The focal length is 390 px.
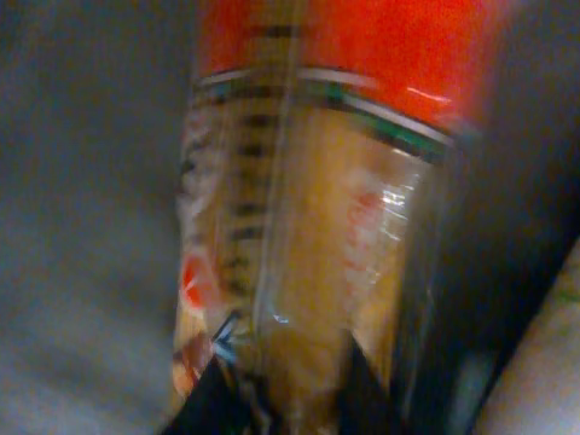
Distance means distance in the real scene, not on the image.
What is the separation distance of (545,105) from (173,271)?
0.452ft

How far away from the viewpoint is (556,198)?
13.5 cm

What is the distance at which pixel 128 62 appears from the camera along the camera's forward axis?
0.413 ft

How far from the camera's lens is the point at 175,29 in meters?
0.125

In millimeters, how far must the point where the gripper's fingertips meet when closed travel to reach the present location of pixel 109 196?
80

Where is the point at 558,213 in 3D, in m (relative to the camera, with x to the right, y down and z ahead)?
(0.094, -0.001, 0.136)

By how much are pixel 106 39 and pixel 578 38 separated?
155 millimetres

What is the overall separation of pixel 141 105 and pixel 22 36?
45 mm

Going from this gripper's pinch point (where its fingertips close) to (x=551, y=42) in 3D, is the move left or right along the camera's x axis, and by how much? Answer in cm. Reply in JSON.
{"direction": "right", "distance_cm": 8.8}

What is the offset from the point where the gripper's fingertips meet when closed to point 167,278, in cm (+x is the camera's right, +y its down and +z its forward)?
(-4.1, -1.3, 3.7)

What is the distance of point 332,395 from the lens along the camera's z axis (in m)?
0.077

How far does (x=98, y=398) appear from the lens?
0.136 meters

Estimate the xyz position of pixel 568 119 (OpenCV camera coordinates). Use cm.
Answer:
(9.5, -3.4, 13.2)

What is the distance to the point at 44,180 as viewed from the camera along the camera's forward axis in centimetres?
13.0

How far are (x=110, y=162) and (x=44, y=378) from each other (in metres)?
0.079

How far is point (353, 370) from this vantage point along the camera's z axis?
3.03 inches

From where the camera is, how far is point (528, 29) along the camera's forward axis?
0.423ft

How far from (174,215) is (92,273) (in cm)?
3.5

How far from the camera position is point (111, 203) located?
0.426ft

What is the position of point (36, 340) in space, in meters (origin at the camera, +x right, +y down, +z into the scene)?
(-0.087, 0.042, 0.134)

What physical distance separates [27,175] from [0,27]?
49 mm

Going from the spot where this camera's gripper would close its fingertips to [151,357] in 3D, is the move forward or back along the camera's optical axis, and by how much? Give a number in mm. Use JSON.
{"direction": "forward", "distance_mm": 39}
